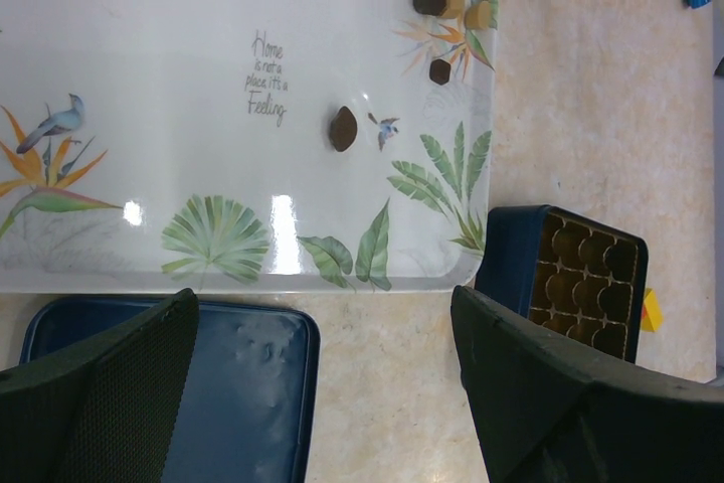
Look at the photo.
<question>In the left-right direction, how far is the leaf-print tray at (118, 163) from the fingers? Use a full sentence.</question>
<answer>Laterally, the leaf-print tray lies away from the gripper tips by 12.6 cm left.</answer>
<question>In the left-right direction, how far is the blue lid at (241, 433) from the fingers? Use a full sentence.</question>
<answer>Laterally, the blue lid at (241, 433) lies away from the gripper tips by 5.9 cm left.</answer>
<question>Approach-axis distance from fingertips to the leaf-print tray, please. Use a full sentence.</question>
<answer>The axial distance from the jaws to the leaf-print tray is 12.3 cm.</answer>
<question>how much further does the gripper need to advance to be level with the blue lid at (241, 433)
Use a full sentence.</question>
<answer>To be level with the blue lid at (241, 433), the gripper must still advance 1.3 cm.</answer>
